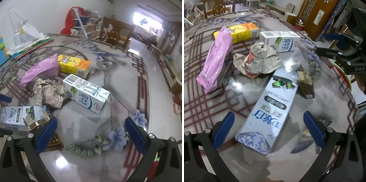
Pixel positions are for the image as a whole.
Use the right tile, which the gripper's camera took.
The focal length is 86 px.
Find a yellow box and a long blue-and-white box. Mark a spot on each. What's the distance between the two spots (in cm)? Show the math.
Yellow box: pixel (240, 33), depth ≈ 19.2 cm
Long blue-and-white box: pixel (270, 111), depth ≈ 11.7 cm
Offset in the image plane ≈ 20.1 cm
Depth offset = 19.2 − 11.7 = 7.5 cm
Total distance = √(offset in the image plane² + depth offset²) = √(20.1² + 7.5²) = 21.5 cm
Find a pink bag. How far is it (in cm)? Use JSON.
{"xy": [216, 60], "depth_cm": 12.4}
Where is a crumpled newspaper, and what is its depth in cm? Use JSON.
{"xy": [260, 60], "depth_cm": 13.9}
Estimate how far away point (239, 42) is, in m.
0.222
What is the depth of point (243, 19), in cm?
30.8
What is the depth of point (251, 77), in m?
0.170
